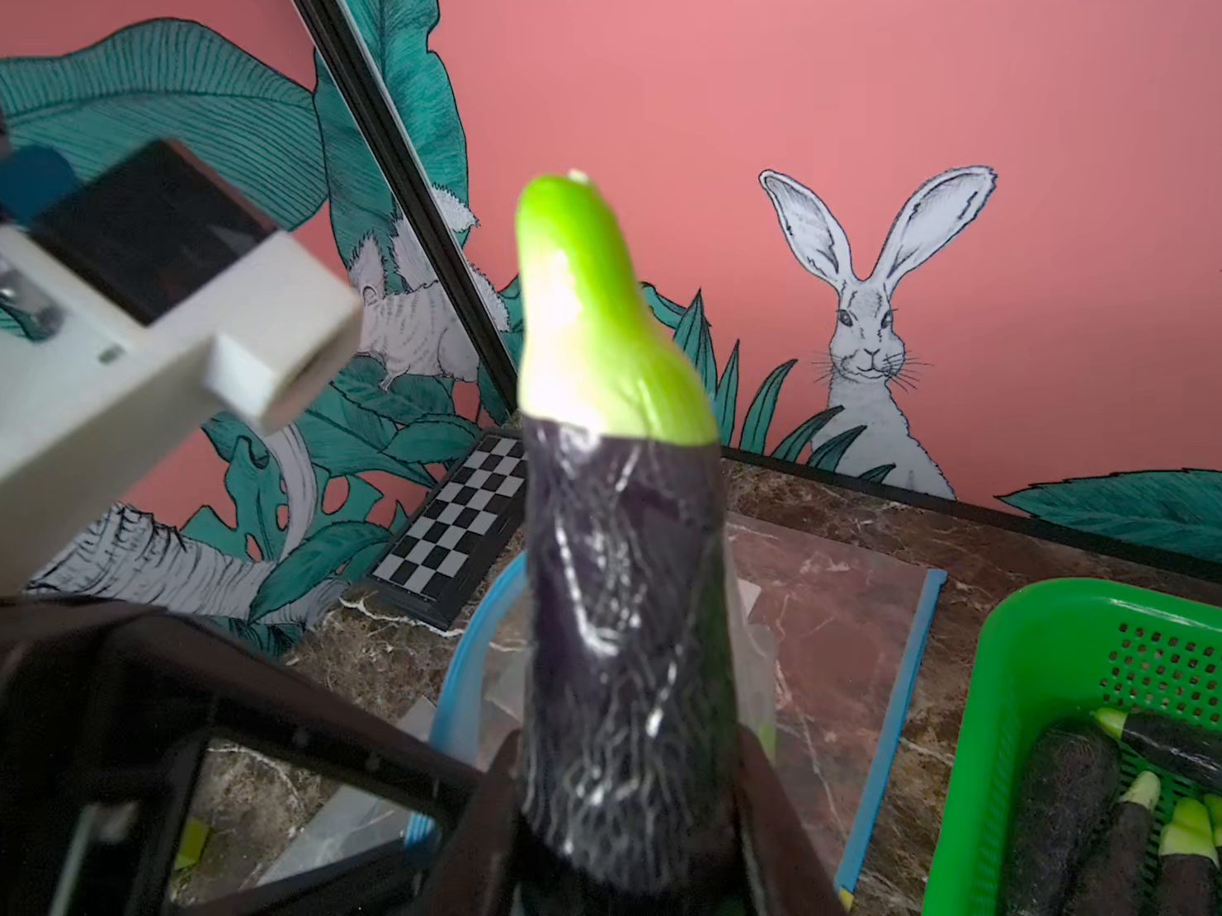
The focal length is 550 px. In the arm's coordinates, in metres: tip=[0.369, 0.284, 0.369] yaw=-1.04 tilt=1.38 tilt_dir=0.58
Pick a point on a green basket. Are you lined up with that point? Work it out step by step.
Green basket: pixel (985, 697)
Spot straight below the gripper: below the picture
Offset right in the picture ≈ 0.143 m
Offset up in the picture ≈ 0.121 m
Picture right, in the arm's axes = (cos(yaw), sin(yaw)) = (cos(-1.04), sin(-1.04)) = (0.506, -0.862)
Picture up, in the arm's axes = (-sin(yaw), cos(yaw)) = (0.862, 0.506)
Move = offset right × picture right + offset up × picture up = 0.143 × (0.506, -0.862) + 0.121 × (0.862, 0.506) = (0.177, -0.062) m
Goal = tip + move = (0.369, 0.284) + (0.177, -0.062) = (0.546, 0.222) m
Distance to move = √(0.177² + (-0.062)²) = 0.188 m
Lined up (within 0.02 m)? 0.188 ≥ 0.02, so no
